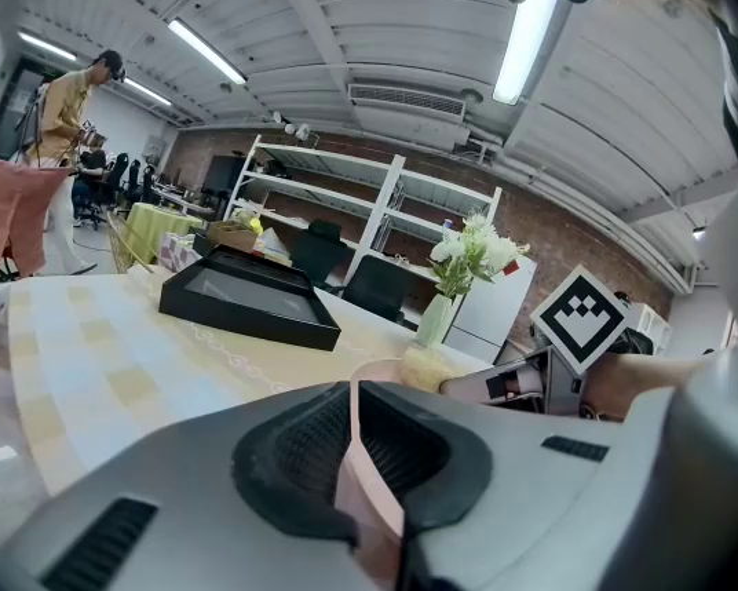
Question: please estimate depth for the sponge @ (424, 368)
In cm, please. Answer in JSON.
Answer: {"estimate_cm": 24.8}

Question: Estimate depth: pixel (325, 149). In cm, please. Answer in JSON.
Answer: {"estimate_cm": 253.4}

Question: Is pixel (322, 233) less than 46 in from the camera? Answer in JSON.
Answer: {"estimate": false}

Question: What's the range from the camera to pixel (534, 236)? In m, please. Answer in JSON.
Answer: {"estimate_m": 2.103}

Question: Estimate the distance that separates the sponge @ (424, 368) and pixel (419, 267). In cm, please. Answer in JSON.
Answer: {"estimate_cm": 177.7}

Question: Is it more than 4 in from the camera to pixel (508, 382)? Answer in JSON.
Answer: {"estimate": true}

